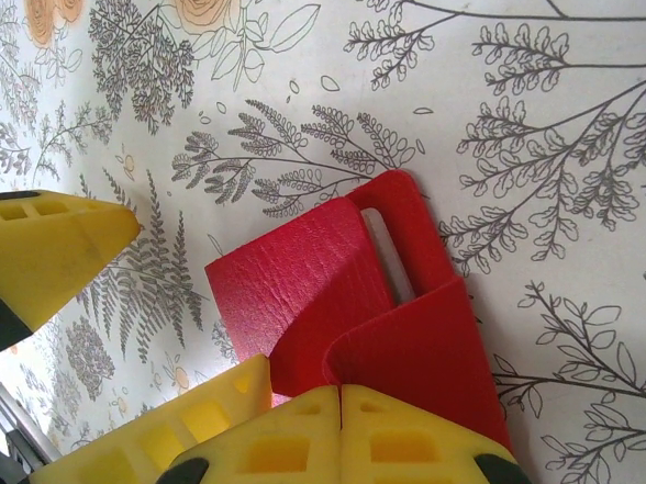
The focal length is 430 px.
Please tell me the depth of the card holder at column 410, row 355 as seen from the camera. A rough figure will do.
4 in
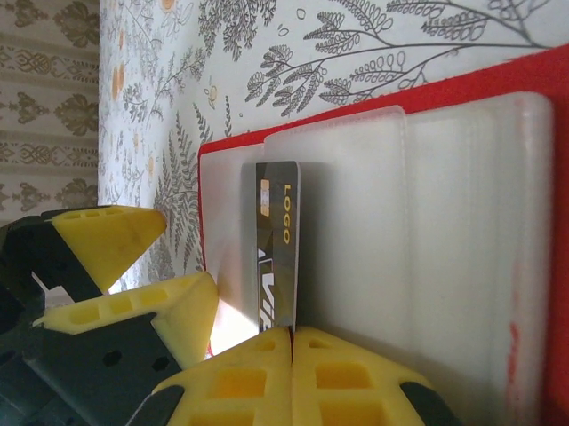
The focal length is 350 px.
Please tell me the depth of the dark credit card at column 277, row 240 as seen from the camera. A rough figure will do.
4 in
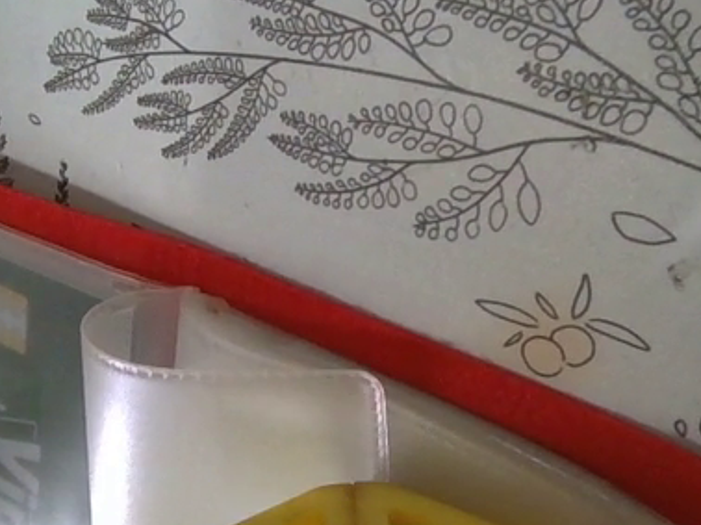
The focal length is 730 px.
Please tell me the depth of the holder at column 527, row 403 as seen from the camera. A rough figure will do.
3 in
